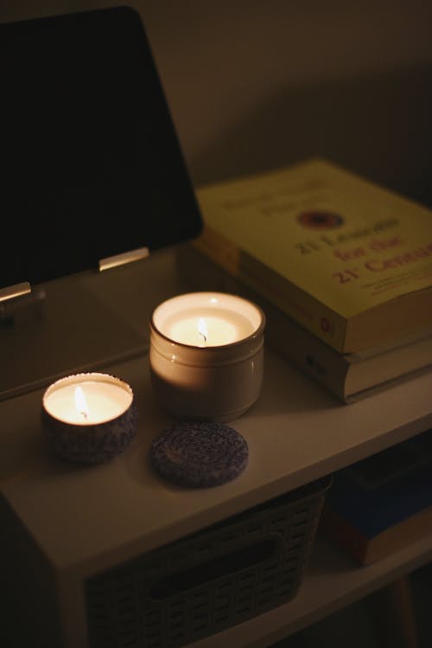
### Teleop here, how wide is the textured purple candle holder so I can set the jaws? Reply in plain English.
That'd be about 2.5 in.

### need width of the small ceramic candle seen at 206,355
Reply in plain English.
3.3 in, roughly.

### How much distance separates the camera from the textured purple candle holder? Reply in plain English.
That's 33.1 in.

